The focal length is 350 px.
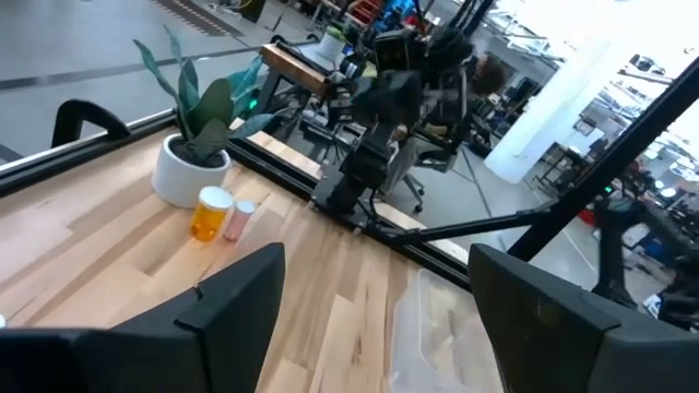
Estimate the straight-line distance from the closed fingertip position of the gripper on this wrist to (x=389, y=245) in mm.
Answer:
644

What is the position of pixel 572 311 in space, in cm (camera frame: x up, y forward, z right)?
(-2.1, 6.6, 4.2)

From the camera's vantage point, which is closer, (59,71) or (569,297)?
(569,297)

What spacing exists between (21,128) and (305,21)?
4.024m

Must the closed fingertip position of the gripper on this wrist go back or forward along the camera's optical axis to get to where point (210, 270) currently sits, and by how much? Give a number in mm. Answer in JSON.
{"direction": "forward", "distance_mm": 359}

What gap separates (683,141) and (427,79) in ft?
17.071

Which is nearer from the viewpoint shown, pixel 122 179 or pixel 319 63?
pixel 122 179

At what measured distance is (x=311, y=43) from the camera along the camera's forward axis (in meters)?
2.169

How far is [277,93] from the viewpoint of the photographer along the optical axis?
1911 mm

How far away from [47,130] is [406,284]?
6.576ft

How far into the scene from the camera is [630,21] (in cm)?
402.9

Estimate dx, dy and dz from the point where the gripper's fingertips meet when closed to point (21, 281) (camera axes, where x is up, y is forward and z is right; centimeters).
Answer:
(-6.1, 23.2, -33.2)

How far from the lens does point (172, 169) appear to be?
1.639ft

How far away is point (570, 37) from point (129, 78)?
15.723 ft

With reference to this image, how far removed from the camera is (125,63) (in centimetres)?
267.1

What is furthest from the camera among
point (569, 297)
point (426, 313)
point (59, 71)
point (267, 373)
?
point (59, 71)

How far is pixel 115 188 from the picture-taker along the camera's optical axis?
49.4cm

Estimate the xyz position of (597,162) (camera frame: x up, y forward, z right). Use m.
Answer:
(0.066, 0.620, 0.436)

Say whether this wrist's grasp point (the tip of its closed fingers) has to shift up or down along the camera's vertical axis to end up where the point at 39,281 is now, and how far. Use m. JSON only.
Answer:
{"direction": "down", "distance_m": 0.063}

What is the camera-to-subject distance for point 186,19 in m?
4.037

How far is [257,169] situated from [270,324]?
25.85 inches

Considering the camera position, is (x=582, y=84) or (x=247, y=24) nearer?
(x=582, y=84)

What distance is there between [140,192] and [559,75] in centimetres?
509.9

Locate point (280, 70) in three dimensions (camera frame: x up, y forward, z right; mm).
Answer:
(613, 1677, -341)

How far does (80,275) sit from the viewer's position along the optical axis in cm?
37.5

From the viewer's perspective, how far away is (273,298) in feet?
0.306

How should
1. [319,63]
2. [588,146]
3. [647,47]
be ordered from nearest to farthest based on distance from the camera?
[319,63]
[647,47]
[588,146]
